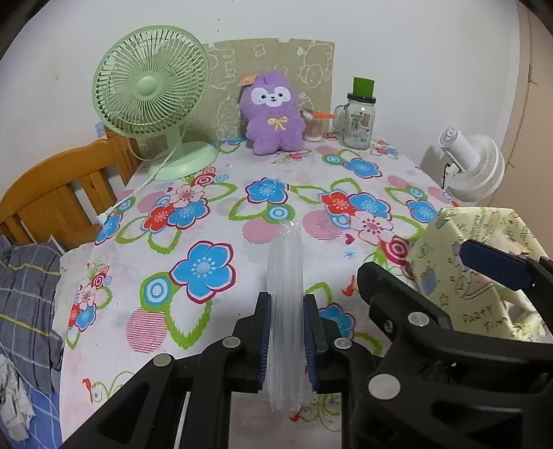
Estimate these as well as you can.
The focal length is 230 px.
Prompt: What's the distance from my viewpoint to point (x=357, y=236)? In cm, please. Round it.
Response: 30

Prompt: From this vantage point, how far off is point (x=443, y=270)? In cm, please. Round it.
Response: 18

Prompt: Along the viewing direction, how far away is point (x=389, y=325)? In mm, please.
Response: 66

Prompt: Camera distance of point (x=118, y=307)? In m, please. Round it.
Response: 0.22

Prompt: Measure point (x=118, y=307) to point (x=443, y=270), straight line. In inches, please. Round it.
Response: 15

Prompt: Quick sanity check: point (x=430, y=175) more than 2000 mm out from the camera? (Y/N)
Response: N

